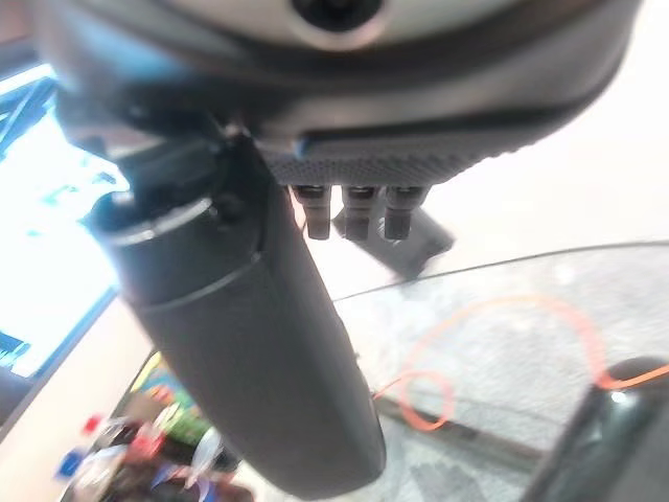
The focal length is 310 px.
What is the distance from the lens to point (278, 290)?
61mm

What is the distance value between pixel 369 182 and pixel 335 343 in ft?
0.13

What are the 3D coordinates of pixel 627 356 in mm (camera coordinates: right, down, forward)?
(188, 62, 201)

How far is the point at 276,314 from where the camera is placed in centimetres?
6.2

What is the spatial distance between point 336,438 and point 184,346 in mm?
45

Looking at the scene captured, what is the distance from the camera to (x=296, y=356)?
0.220ft

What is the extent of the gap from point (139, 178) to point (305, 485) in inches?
3.32

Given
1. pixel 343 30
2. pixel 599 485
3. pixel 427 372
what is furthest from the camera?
pixel 427 372

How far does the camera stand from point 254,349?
0.06 m

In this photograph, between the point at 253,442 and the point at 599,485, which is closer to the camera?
the point at 253,442

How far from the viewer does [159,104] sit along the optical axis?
0.160 feet

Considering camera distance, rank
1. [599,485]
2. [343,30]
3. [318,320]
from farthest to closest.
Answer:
[599,485] → [318,320] → [343,30]

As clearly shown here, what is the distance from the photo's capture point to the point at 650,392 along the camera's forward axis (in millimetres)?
181

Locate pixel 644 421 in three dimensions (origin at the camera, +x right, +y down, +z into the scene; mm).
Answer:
(177, 92, 176)

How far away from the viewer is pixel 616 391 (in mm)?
193

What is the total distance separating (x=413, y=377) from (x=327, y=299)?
11.54 inches

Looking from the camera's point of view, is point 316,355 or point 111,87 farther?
point 316,355

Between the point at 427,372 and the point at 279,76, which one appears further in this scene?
the point at 427,372

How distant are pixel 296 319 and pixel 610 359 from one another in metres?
0.24

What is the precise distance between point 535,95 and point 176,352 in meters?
0.08

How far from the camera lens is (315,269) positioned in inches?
2.73

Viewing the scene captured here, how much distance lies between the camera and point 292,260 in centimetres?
6.3

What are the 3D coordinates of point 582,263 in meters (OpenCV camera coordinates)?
(0.207, 0.003, 0.262)
